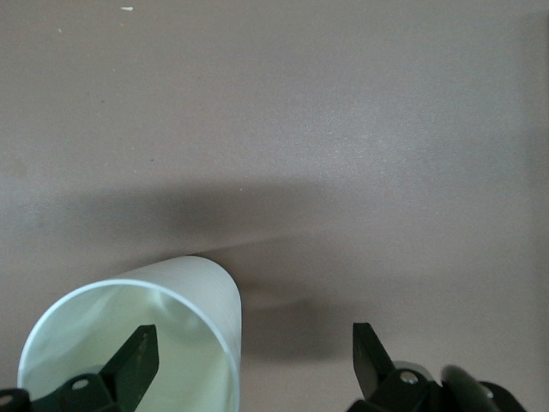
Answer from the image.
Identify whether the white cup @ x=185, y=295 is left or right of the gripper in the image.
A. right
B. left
B. left
